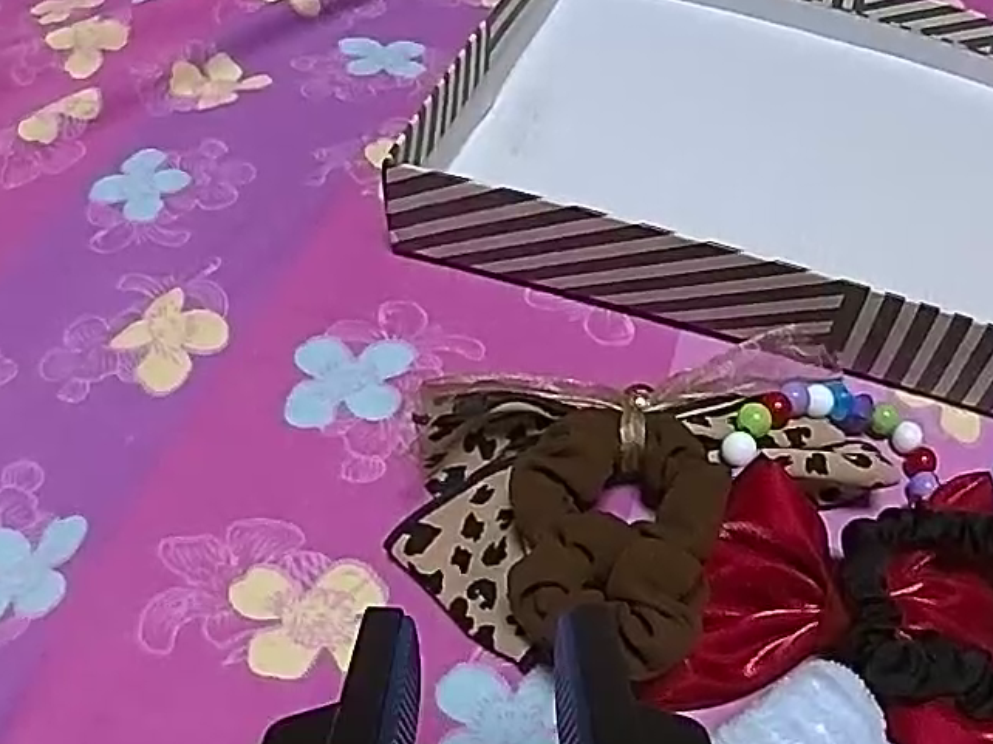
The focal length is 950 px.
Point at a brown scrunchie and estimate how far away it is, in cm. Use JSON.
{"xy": [580, 557], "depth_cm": 20.7}
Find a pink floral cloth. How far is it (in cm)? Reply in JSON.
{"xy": [39, 495], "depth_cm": 25.2}
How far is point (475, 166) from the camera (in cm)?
34.8
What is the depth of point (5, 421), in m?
0.269
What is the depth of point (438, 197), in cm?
29.2
